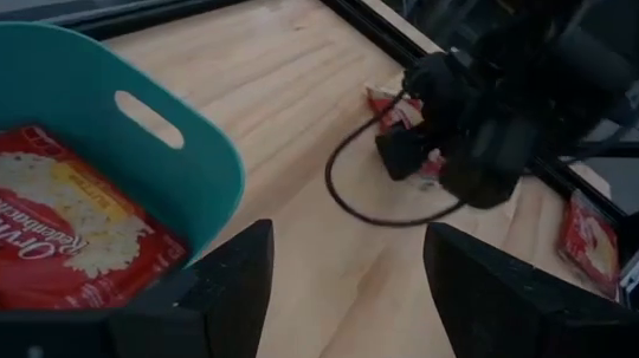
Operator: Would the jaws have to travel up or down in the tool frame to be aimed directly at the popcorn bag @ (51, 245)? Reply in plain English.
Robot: To aim directly at the popcorn bag @ (51, 245), the end effector must shift, in its own frame, down.
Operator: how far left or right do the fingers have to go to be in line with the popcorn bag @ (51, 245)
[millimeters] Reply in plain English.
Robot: The left-right offset of the popcorn bag @ (51, 245) with respect to the end effector is 170 mm left.
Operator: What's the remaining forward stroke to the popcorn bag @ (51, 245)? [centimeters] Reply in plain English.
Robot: The approach-axis offset between the TCP and the popcorn bag @ (51, 245) is 10.1 cm.
